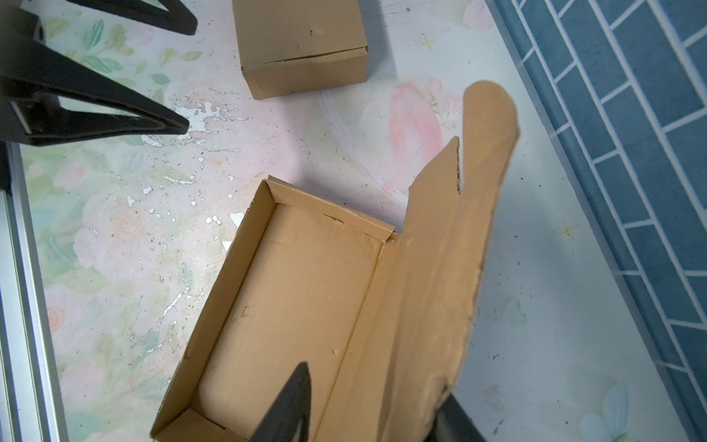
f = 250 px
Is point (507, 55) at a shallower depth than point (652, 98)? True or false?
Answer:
false
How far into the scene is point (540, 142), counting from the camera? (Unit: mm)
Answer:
The estimated depth of point (540, 142) from the camera is 368 millimetres.
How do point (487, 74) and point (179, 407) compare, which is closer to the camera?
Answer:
Measured from the camera, the closer of point (487, 74) and point (179, 407) is point (179, 407).
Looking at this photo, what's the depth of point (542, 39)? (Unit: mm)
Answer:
The z-distance from the camera to point (542, 39) is 374 millimetres.
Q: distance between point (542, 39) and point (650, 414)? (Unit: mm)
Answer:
Point (542, 39) and point (650, 414) sit about 505 millimetres from each other.
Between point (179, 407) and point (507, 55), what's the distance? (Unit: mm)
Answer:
The distance of point (179, 407) from point (507, 55) is about 628 millimetres.
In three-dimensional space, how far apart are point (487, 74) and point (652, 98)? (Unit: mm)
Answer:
The estimated distance from point (652, 98) to point (487, 74) is 187 millimetres.
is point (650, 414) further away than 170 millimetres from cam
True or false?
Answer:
true
